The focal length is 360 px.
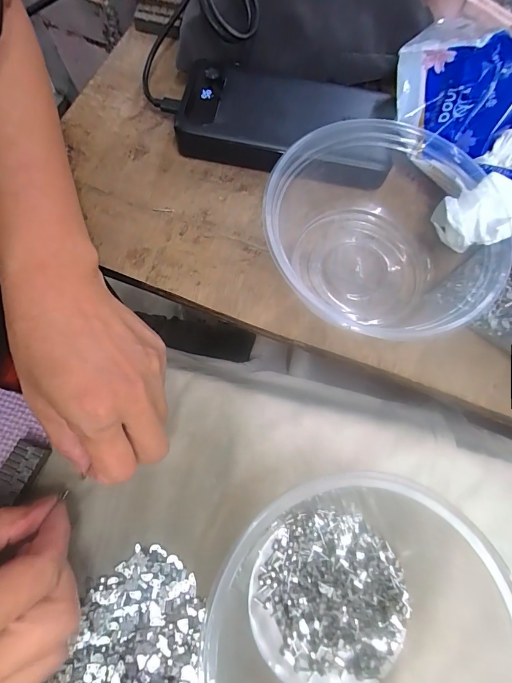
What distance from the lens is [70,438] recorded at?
8.15 inches

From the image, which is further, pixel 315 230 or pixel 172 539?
pixel 315 230

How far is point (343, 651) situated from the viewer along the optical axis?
21.2 cm

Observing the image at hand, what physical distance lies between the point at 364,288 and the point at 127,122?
0.725 ft

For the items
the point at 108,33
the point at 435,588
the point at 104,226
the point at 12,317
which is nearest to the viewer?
the point at 12,317

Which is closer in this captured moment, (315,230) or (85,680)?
(85,680)

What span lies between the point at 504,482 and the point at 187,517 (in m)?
0.217

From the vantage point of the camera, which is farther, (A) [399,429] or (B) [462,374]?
(A) [399,429]

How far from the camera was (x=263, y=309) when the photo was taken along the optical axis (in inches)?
9.55

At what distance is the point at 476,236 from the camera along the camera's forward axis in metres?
0.218

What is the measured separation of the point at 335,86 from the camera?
266mm

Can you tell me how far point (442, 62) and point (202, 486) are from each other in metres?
0.314

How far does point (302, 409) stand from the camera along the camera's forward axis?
10.04 inches

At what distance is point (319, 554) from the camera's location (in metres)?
0.227

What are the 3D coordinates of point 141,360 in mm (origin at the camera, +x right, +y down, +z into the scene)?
(-63, 11, 202)

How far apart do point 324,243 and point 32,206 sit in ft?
0.586

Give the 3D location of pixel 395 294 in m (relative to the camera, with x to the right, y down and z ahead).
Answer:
(0.095, -0.032, 0.249)

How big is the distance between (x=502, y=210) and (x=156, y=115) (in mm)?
254

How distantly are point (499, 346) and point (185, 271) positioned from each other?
216 millimetres

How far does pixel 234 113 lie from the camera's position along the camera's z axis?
0.843 ft

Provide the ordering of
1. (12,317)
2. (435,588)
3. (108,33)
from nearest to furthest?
(12,317) < (435,588) < (108,33)

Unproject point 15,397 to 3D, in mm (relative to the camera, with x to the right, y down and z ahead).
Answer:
(-160, 37, 245)

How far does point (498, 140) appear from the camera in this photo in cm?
24.9
